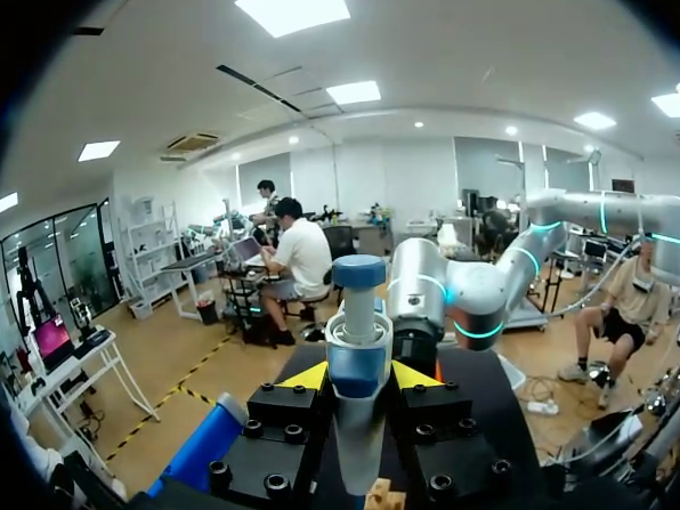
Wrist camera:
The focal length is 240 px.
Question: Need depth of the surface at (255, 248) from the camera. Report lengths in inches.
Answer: That's 94.4 inches.

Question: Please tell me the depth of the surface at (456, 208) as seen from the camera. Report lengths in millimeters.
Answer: I'd say 4783 millimeters.

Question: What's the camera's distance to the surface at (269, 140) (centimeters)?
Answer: Roughly 405.3 centimeters from the viewpoint.

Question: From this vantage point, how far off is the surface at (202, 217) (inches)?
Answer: Roughly 197.3 inches.

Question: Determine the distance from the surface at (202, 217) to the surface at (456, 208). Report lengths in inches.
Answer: approx 226.9 inches

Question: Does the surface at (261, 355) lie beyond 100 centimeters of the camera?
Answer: yes

